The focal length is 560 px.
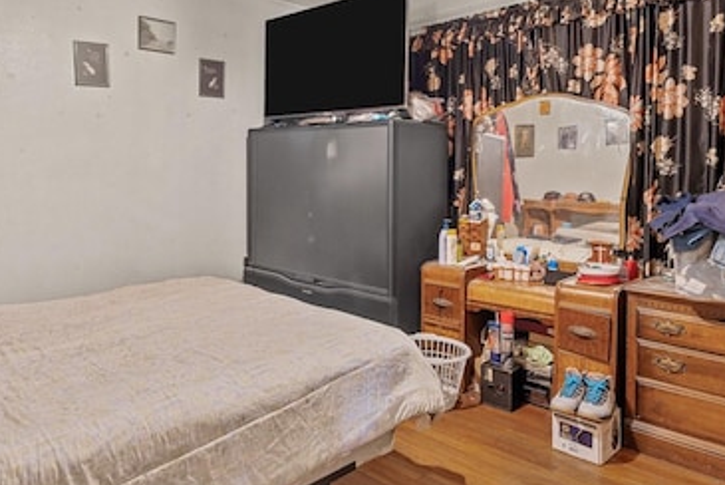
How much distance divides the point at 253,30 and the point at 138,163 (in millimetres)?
1355

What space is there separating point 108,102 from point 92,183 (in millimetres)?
507

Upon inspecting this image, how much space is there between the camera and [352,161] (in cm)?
339

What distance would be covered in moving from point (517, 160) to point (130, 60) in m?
2.47

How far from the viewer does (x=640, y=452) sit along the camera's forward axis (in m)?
2.80

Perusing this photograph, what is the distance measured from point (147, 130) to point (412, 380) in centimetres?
237

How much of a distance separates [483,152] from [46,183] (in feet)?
8.62

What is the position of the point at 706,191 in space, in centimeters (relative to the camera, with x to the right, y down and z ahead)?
(160, -26, 282)

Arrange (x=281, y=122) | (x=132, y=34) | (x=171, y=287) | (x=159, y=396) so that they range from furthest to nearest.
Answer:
(x=281, y=122), (x=132, y=34), (x=171, y=287), (x=159, y=396)

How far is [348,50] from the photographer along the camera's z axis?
3.47 metres

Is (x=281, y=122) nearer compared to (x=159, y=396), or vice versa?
(x=159, y=396)

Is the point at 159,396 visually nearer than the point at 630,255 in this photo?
Yes

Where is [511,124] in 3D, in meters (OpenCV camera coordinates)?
(0.89, -0.74, 3.48)

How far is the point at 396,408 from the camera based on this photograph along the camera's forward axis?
6.80ft

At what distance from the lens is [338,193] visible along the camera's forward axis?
11.4ft

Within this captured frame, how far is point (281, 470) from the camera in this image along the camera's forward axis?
172 cm

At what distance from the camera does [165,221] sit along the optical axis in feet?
12.0

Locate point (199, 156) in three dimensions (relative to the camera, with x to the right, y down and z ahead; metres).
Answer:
(-1.14, -0.61, 3.79)

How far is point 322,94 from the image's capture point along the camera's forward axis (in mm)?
3667

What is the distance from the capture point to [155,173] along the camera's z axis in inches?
140

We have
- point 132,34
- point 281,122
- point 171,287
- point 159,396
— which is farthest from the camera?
point 281,122

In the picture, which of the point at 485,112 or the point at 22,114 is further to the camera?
the point at 485,112

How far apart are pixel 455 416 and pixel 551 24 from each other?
7.22 feet
